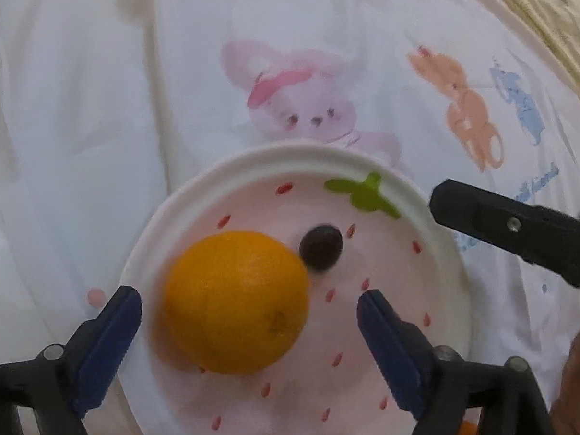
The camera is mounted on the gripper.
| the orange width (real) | 6 cm. |
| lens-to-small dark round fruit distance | 15 cm. |
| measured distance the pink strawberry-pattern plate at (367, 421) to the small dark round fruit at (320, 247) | 11 cm. |
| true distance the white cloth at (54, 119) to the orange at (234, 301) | 15 cm. |
